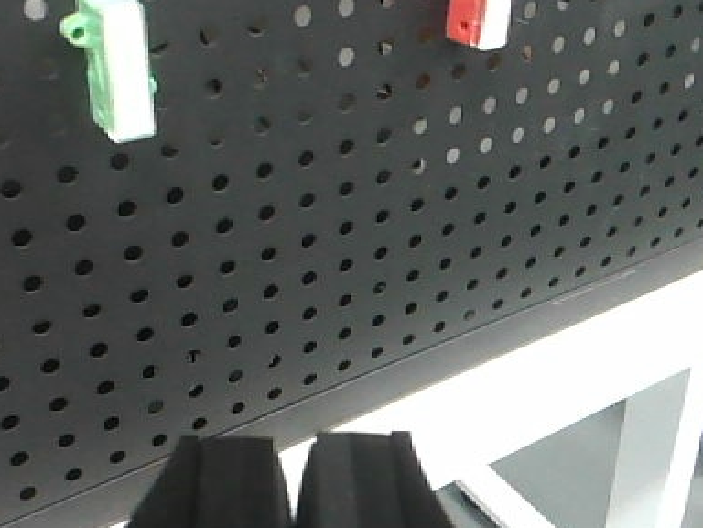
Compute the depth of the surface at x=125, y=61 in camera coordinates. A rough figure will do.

About 23 cm.

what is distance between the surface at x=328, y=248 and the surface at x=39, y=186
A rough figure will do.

About 11 cm.

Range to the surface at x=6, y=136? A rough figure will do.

About 24 cm.

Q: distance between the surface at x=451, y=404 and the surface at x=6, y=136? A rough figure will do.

About 22 cm.

